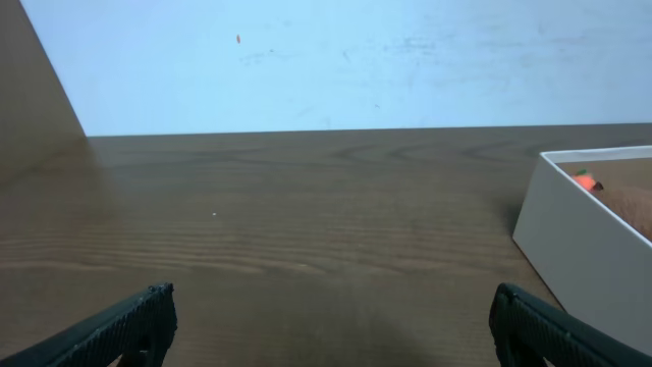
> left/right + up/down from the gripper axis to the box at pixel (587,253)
Right by 192 mm, then down by 80 mm
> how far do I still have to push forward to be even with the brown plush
145 mm
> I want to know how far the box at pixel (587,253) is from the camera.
242 mm
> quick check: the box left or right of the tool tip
Right
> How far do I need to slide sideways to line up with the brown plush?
Right by 226 mm
